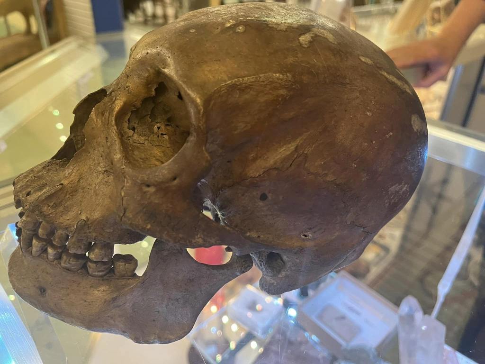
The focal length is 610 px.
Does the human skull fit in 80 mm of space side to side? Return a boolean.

False

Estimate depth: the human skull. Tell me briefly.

Approximately 281 mm.

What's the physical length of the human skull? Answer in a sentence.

It comes to about 205 mm.

